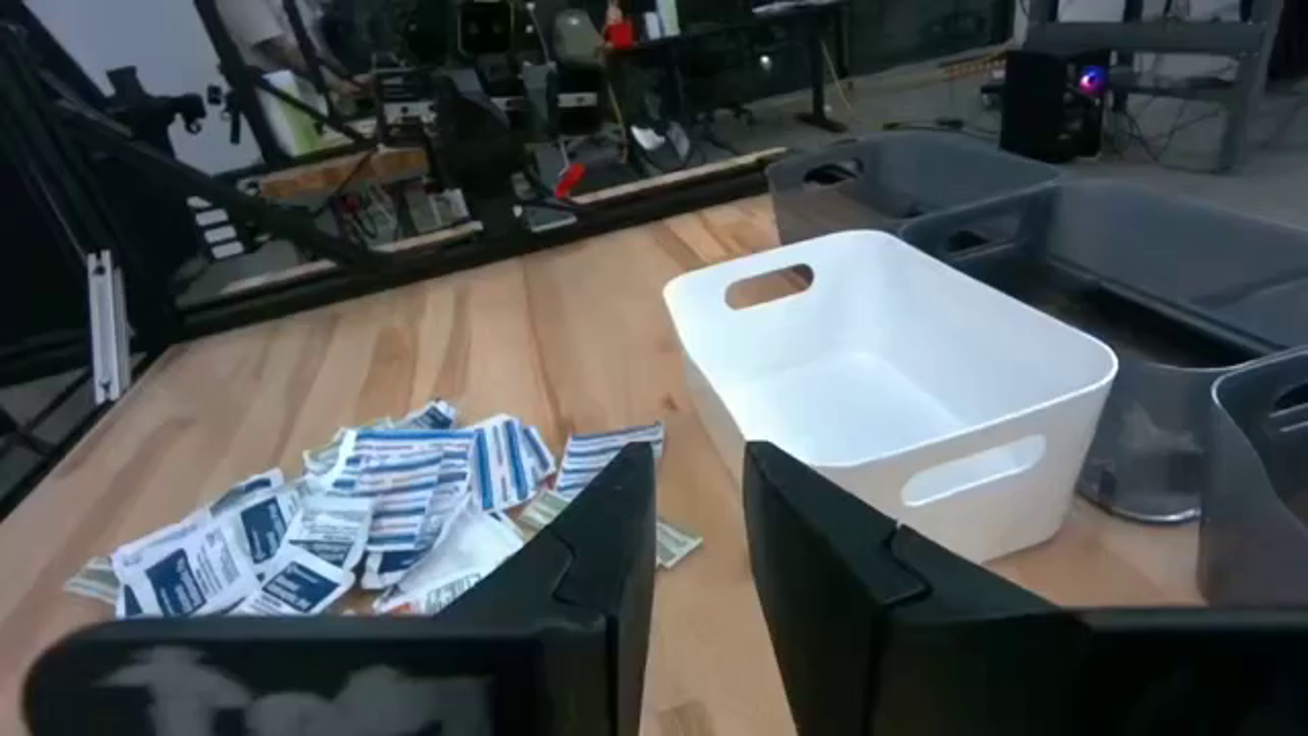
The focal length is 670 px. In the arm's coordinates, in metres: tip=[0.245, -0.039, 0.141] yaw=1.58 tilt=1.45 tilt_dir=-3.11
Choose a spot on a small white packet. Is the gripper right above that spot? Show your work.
Small white packet: at (307, 583)
Going straight down, the gripper lands: below the picture
Offset right in the picture ≈ -0.209 m
Offset up in the picture ≈ 0.144 m
Picture right, in the arm's axes = (cos(yaw), sin(yaw)) = (cos(1.58), sin(1.58)) = (-0.009, 1.000)
Picture up, in the arm's axes = (-sin(yaw), cos(yaw)) = (-1.000, -0.009)
Move = offset right · picture right + offset up · picture up = -0.209 · (-0.009, 1.000) + 0.144 · (-1.000, -0.009) = (-0.142, -0.210) m
Target = tip + move = (0.245, -0.039) + (-0.142, -0.210) = (0.103, -0.249) m
Length of the move = √((-0.142)² + (-0.210)²) = 0.254 m
Lined up (within 0.02 m)? 0.254 ≥ 0.02, so no
